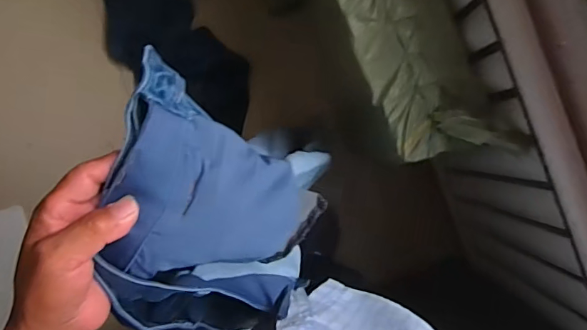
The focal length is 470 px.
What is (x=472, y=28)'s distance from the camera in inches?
31.50

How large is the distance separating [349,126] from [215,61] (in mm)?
448

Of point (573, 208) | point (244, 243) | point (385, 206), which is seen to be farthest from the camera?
point (385, 206)

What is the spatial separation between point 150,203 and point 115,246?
4.1 centimetres

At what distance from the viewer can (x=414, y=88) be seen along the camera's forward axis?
0.797 m

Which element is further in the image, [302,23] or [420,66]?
[302,23]

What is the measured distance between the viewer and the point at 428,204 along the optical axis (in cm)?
142.3

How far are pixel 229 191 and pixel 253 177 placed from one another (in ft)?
0.115

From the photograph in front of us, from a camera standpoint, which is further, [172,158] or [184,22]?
[184,22]

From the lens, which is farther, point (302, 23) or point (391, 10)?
point (302, 23)

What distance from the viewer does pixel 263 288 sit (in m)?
0.516

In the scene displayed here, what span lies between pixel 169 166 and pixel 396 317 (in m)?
0.450

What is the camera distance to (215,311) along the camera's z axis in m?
0.556

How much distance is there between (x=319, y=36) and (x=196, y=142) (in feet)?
3.449

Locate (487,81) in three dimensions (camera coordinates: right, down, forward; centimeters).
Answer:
(31.6, -13.8, 80.5)

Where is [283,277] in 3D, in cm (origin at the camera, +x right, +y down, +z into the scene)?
(-1.3, 13.5, 55.8)

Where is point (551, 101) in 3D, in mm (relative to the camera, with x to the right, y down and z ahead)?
(347, -86, 669)

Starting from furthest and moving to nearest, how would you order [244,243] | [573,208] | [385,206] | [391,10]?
[385,206] > [391,10] > [573,208] > [244,243]

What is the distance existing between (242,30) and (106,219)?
1199 millimetres

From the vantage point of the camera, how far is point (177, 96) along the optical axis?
0.383m

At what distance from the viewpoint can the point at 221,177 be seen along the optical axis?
381mm

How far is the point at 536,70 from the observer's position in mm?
671

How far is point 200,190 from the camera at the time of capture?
0.366m
